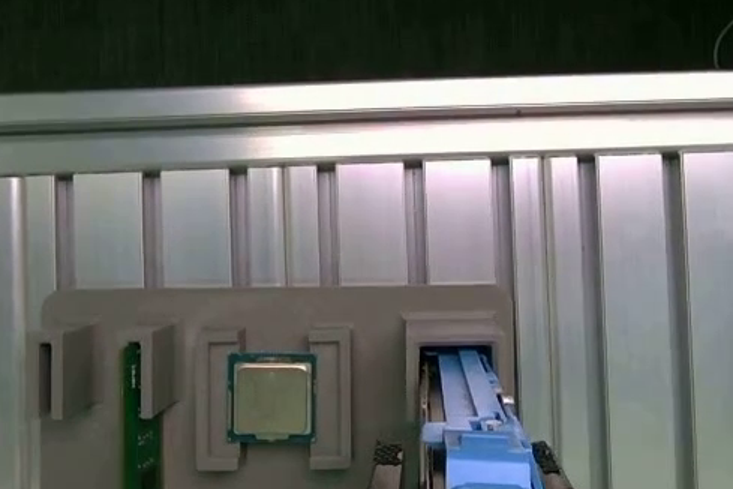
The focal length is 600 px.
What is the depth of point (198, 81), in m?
1.097
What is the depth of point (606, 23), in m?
1.118
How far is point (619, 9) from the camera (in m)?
1.120
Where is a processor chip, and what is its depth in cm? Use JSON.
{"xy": [270, 384], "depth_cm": 24.5}
